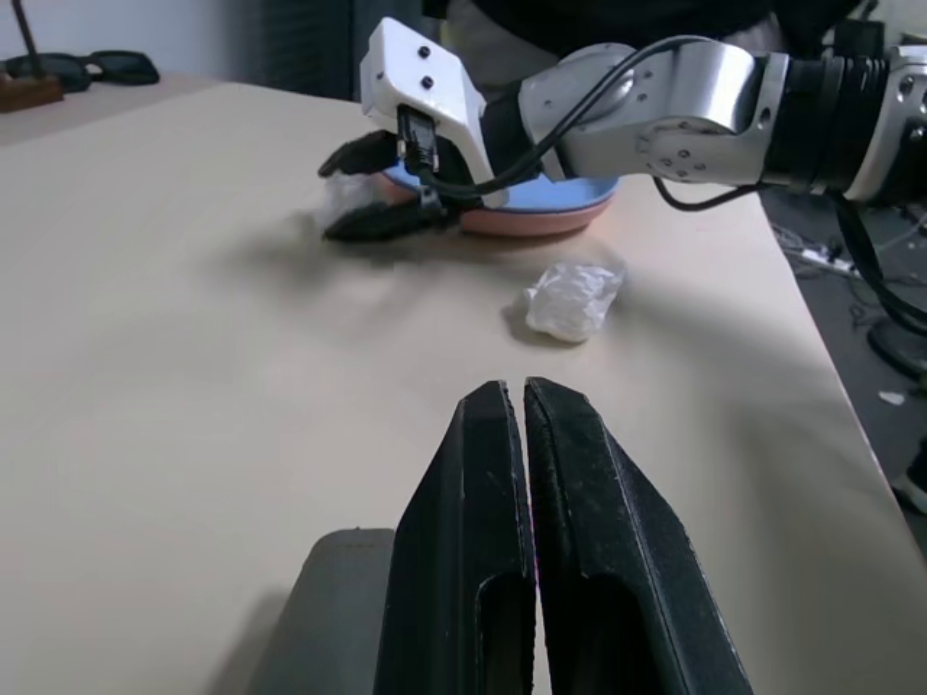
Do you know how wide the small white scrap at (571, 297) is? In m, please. 0.046 metres
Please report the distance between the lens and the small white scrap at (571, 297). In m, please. 0.299 metres
